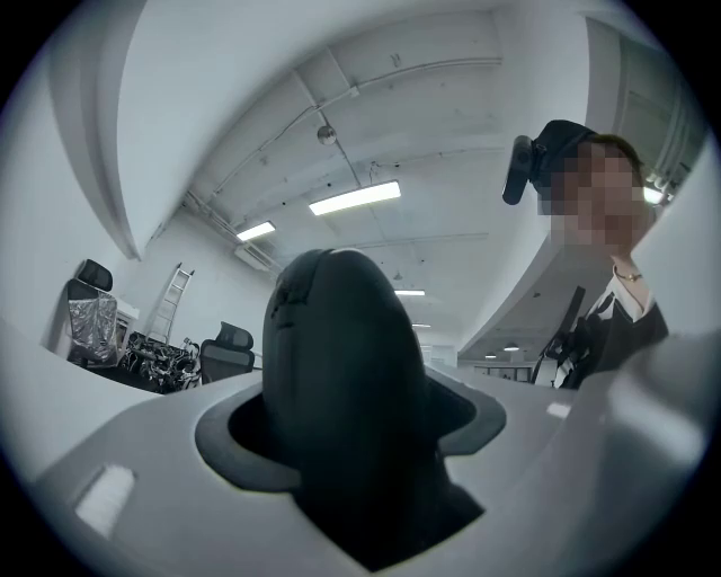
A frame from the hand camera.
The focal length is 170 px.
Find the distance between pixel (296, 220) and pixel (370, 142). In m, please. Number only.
1.94
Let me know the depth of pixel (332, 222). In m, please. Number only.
2.96
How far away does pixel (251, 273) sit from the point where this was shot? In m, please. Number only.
4.26
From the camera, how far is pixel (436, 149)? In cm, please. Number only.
153
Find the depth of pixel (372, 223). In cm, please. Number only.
284
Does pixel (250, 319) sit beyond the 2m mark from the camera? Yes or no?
Yes.
